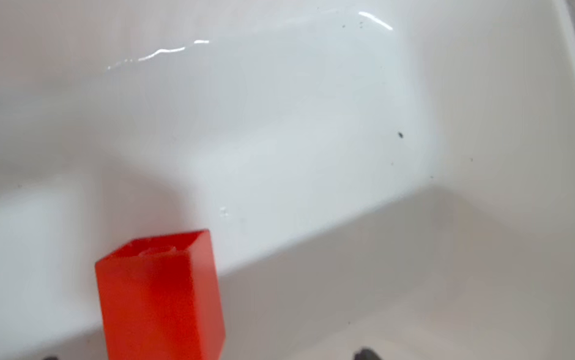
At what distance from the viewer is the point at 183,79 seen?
0.522ft

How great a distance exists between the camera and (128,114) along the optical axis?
0.491ft

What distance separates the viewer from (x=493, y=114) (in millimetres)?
190

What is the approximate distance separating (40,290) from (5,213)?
0.029 m

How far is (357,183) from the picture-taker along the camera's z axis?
0.200m

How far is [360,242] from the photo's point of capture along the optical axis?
0.657ft

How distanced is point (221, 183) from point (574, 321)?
0.133m

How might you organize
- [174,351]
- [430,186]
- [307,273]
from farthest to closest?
1. [430,186]
2. [307,273]
3. [174,351]

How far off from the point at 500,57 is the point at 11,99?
187 mm

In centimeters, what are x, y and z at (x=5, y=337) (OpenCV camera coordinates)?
(-9.9, 5.2, 13.3)

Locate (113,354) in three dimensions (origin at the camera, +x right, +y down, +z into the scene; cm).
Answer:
(-5.4, 5.0, 12.3)

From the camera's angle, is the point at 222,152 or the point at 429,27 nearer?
the point at 222,152

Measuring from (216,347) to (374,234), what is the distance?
0.089m

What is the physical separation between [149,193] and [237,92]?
54mm

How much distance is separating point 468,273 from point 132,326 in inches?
5.97

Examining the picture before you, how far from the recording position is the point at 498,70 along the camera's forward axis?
0.594 feet

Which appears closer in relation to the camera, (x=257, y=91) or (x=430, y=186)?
(x=257, y=91)

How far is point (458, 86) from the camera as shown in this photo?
0.197m

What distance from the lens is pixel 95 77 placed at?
0.468ft

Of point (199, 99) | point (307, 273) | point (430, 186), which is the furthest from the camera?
point (430, 186)

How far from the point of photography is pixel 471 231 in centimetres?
20.9

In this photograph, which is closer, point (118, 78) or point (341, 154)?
point (118, 78)

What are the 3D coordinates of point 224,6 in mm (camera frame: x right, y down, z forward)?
(-24, -59, 144)
